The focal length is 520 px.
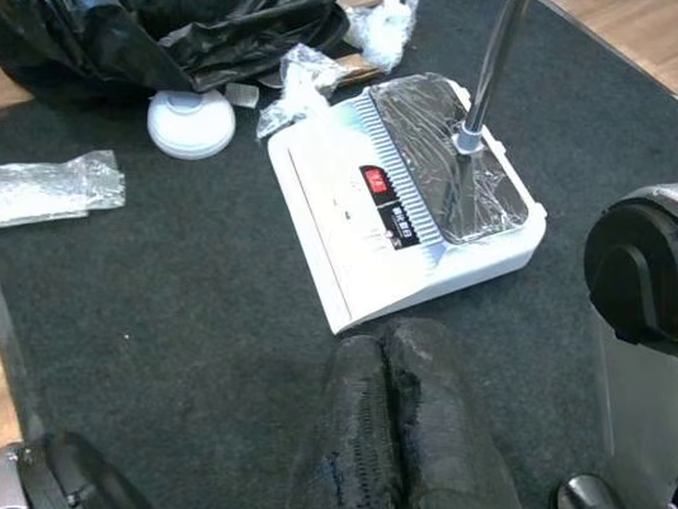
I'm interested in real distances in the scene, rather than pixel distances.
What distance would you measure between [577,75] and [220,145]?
22.28 inches

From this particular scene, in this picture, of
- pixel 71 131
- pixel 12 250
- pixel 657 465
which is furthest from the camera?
pixel 71 131

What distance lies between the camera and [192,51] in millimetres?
597

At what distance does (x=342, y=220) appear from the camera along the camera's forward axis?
23.30 inches

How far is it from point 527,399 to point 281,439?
0.824ft

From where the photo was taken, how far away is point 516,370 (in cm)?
53.1

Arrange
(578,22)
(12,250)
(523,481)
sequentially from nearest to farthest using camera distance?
(523,481), (12,250), (578,22)

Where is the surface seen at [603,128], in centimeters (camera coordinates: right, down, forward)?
(38.8, -18.4, 74.1)

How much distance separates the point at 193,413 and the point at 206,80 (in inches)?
14.71

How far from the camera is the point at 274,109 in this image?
2.172 ft

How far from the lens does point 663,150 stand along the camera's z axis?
0.73m

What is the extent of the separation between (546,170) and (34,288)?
63.2cm

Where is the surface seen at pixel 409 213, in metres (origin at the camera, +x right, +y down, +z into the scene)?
(0.080, -0.045, 0.577)

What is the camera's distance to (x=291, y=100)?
0.67m

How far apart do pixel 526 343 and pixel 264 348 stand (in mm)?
279

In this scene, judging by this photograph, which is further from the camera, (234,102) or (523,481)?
(234,102)

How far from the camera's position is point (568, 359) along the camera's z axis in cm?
54.1

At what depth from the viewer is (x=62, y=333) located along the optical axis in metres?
0.53

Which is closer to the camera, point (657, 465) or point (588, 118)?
point (657, 465)

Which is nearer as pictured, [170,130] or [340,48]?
[170,130]

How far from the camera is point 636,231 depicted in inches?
11.43

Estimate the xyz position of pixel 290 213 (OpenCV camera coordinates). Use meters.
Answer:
(-0.056, -0.048, 0.609)

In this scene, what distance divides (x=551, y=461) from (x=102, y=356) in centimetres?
45.3
